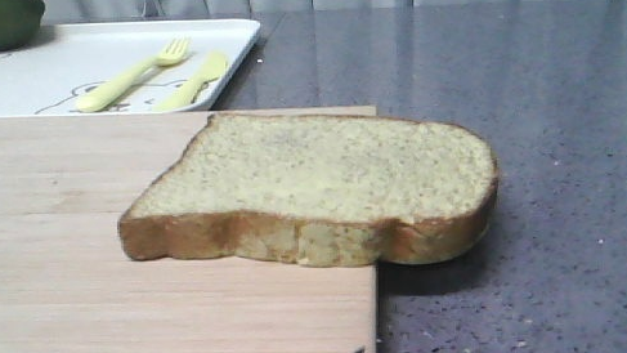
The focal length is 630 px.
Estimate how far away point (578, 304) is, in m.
0.237
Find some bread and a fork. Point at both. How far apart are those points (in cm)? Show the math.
Bread: at (304, 190), depth ≈ 25.8 cm
Fork: at (173, 54), depth ≈ 53.4 cm
Difference across the image ≈ 18.7 cm
Depth difference = 53.4 - 25.8 = 27.6 cm
Total distance = sqrt(difference across the image^2 + depth difference^2) = sqrt(18.7^2 + 27.6^2) = 33.3 cm
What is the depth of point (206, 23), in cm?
61.8
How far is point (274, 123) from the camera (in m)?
0.328
